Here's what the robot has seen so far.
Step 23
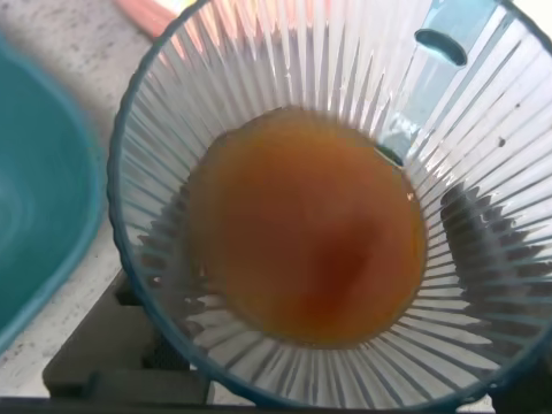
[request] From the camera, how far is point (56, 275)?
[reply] about 6.0 inches
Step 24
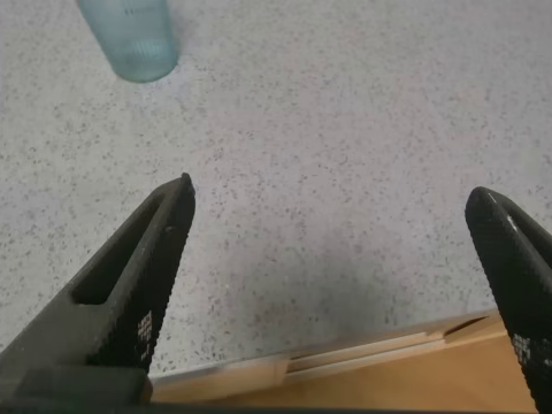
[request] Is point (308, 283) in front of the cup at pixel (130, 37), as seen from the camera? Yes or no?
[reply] yes
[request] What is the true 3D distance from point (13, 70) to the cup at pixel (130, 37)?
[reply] about 6.0 inches
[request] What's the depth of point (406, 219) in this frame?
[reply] about 13.1 inches
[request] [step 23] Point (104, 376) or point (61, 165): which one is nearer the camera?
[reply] point (104, 376)
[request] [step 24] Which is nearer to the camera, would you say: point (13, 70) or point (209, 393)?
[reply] point (209, 393)
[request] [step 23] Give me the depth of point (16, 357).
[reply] about 8.0 inches
